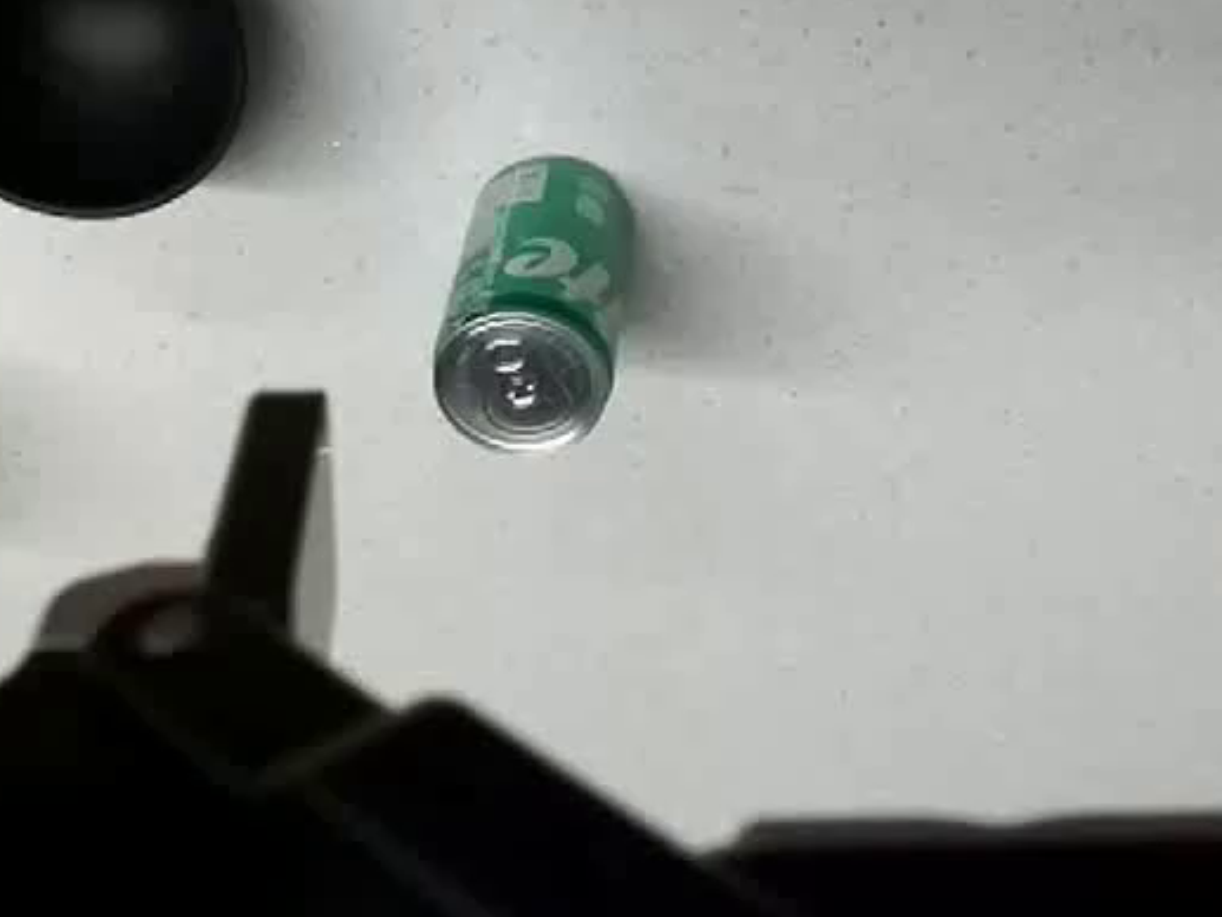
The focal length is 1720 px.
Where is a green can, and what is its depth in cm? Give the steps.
Pixel: (544, 270)
Edges: (453, 288), (623, 318)
Size in the image = sqrt((623 - 453)^2 + (318 - 288)^2) = 173 px
Real size ≈ 5.4 cm
Depth = focal length * real size / size in the image = 1720 * 5.4 / 173 = 53.7 cm
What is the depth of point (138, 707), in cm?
10.7
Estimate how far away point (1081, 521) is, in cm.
65.6
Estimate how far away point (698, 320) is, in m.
0.634
